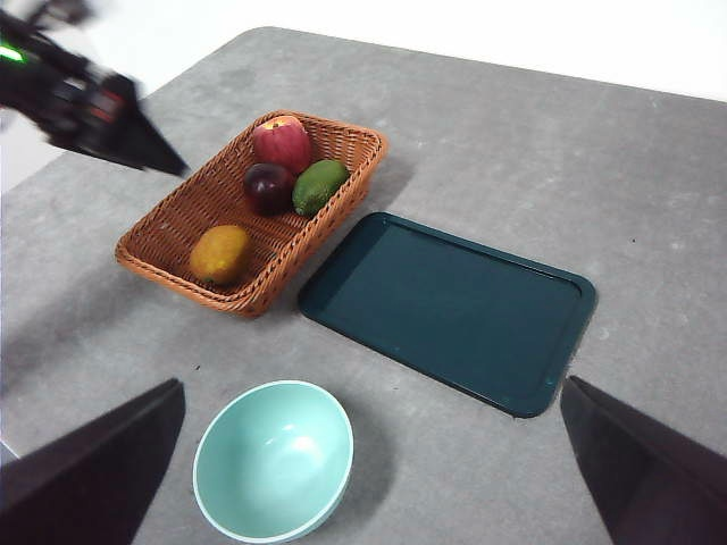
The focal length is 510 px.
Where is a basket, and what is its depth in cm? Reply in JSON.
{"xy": [155, 250], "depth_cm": 57.4}
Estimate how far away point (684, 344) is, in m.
0.450
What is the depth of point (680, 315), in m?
0.469
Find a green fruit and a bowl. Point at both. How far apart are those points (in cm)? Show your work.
Green fruit: pixel (326, 175), depth ≈ 57.9 cm
Bowl: pixel (274, 459), depth ≈ 42.5 cm
Offset in the image plane ≈ 26.6 cm
Depth offset = 57.9 - 42.5 = 15.4 cm
Distance = sqrt(offset in the image plane^2 + depth offset^2) = sqrt(26.6^2 + 15.4^2) = 30.7 cm
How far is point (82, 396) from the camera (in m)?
0.503
